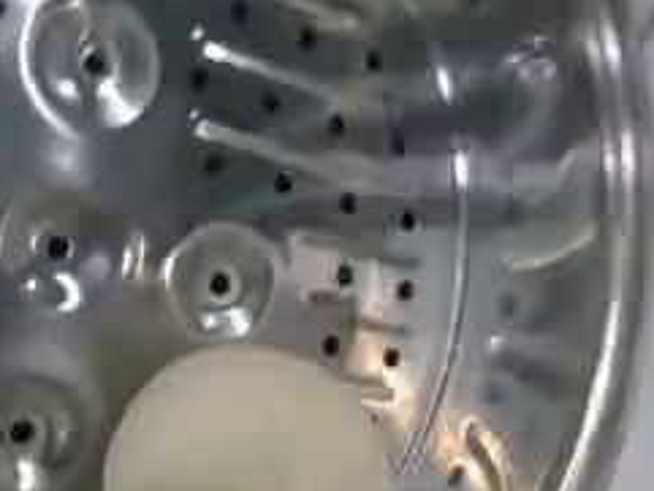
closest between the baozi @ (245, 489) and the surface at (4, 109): the baozi @ (245, 489)
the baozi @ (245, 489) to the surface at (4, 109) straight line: 12.2 centimetres
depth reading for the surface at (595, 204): 27.2 centimetres
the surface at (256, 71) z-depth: 27.8 centimetres
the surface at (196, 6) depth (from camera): 26.8 centimetres
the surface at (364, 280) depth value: 29.8 centimetres
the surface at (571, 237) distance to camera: 27.8 centimetres
